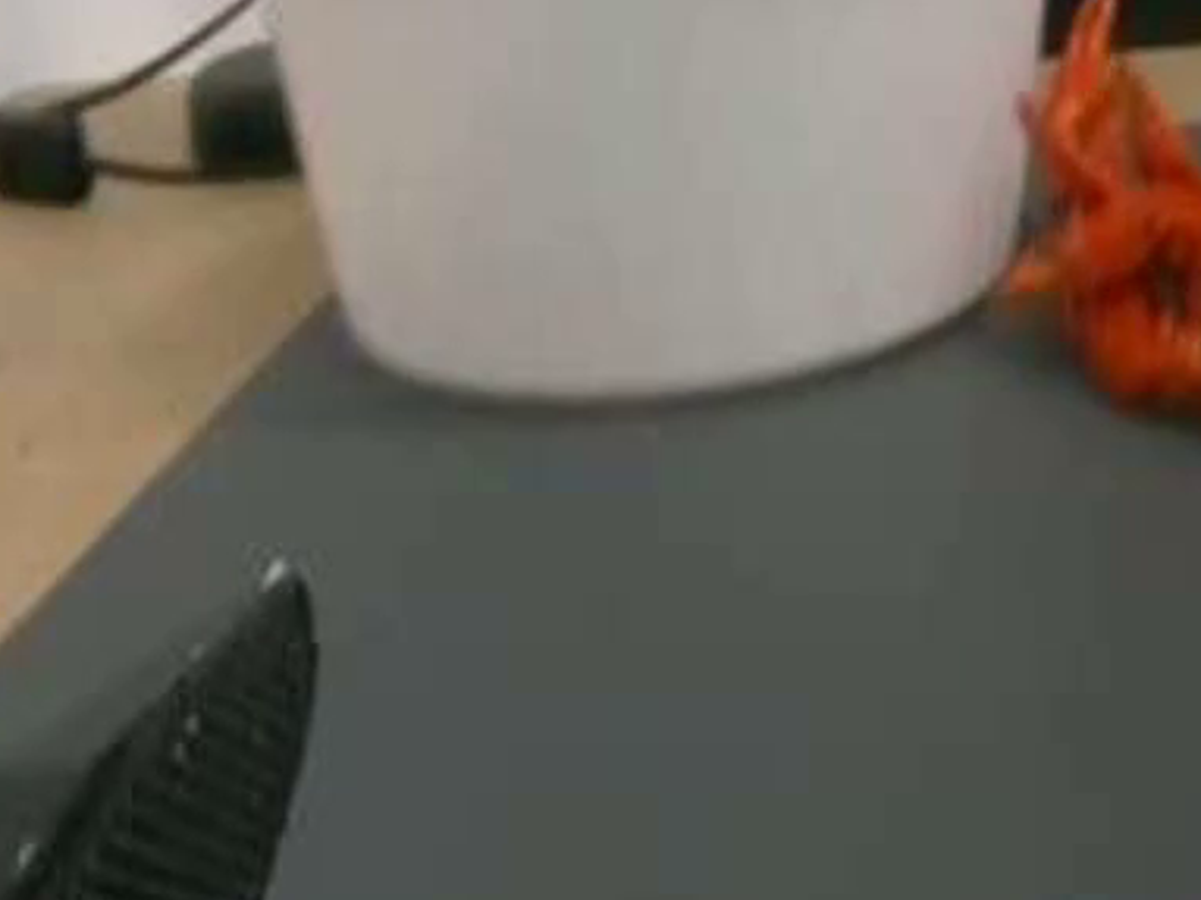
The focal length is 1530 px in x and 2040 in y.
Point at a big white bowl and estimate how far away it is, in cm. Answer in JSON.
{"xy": [656, 92], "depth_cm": 32.0}
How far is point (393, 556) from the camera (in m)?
0.299
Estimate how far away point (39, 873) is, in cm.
8.4
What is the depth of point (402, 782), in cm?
23.4
